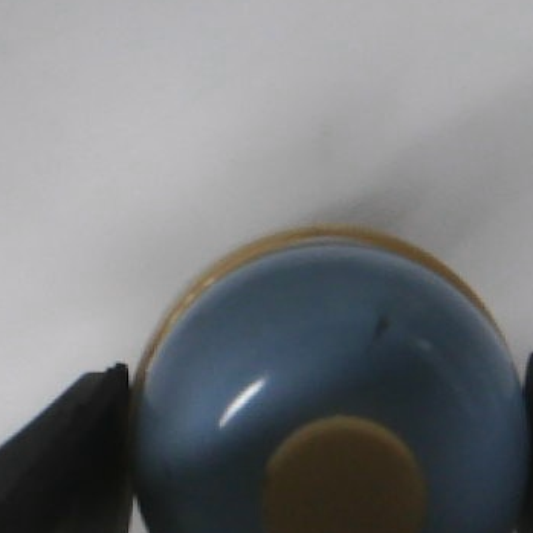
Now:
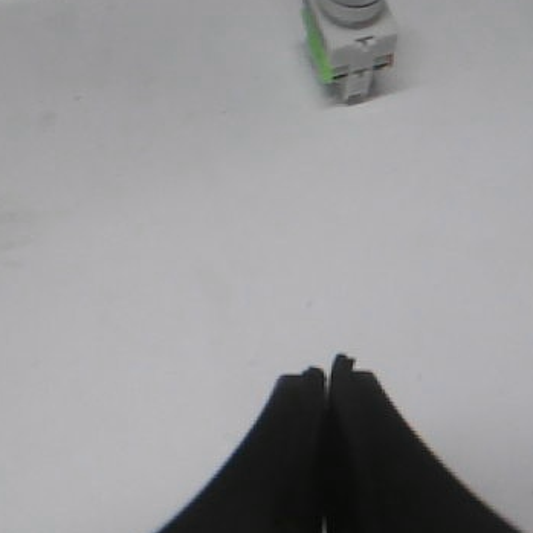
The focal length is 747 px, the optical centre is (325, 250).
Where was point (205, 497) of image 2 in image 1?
on the gripper
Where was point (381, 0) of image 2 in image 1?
out of view
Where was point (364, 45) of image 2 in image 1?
out of view
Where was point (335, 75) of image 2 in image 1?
out of view
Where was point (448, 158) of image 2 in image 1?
[36, 129]
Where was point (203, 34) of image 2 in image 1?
out of view
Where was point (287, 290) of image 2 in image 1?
out of view
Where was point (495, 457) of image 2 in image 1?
out of view
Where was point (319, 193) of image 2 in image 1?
out of view
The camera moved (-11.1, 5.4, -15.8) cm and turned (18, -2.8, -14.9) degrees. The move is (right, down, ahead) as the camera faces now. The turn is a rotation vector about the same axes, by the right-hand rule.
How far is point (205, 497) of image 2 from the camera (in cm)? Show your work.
Match in image 1: it moves with the camera, so can't triangulate
Depth by eye ≈ 8.2 cm
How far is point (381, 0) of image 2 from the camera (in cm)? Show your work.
Match in image 1: out of view, so can't triangulate
Depth by eye ≈ 29.0 cm
